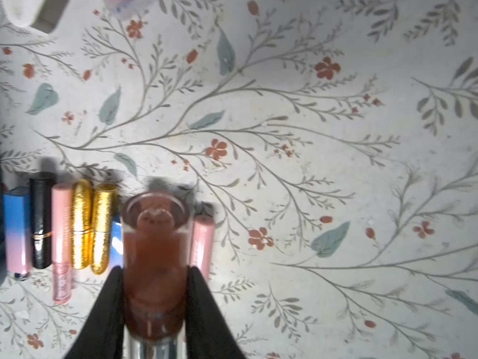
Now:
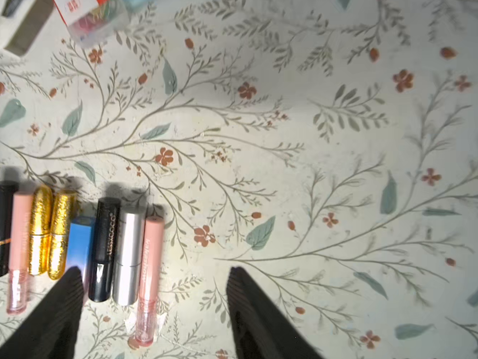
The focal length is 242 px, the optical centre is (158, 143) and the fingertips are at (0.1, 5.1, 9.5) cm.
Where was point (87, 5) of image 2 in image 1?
out of view
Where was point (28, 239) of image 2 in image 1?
[70, 234]
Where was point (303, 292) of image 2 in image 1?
[376, 306]
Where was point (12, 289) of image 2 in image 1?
[57, 280]
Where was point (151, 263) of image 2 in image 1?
[199, 264]
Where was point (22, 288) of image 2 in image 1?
[66, 278]
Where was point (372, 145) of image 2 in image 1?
out of view
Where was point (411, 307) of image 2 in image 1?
out of view
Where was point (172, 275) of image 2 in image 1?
[222, 276]
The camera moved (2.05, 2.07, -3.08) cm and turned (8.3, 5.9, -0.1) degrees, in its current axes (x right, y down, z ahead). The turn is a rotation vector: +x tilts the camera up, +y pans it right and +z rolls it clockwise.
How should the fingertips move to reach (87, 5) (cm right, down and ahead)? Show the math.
In image 1: out of view, so can't triangulate
Estimated depth ~ 19.5 cm
Right of the camera ~ -5.7 cm
Down from the camera ~ -10.3 cm
Offset = (right, down, depth) - fingertips = (-5.7, -10.3, 19.5) - (0.1, 5.1, 9.5) = (-5.8, -15.4, 10.0) cm
Between the fingers? no
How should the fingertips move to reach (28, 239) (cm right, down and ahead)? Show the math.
In image 1: (70, 234)
Lens distortion: small
Without the rotation = (70, 234) rotated by (-8.3, -5.9, 0.1) degrees = (33, 282)
Parallax in y = 282 - 239 = 43 px
Pixels from centre = 282 - 143 = 139 px
Depth = (focal length * move down - pixels from centre * move ahead) / parallax = (242 * 2.07 - 139 * (-3.08)) / 43 = (500.94 - (-428.12)) / 43 = 929.06 / 43 = 21.6 cm
Right of the camera ~ -11.5 cm
Down from the camera ~ 8.0 cm
Offset = (right, down, depth) - fingertips = (-11.5, 8.0, 21.6) - (0.1, 5.1, 9.5) = (-11.6, 2.9, 12.1) cm
Between the fingers? no
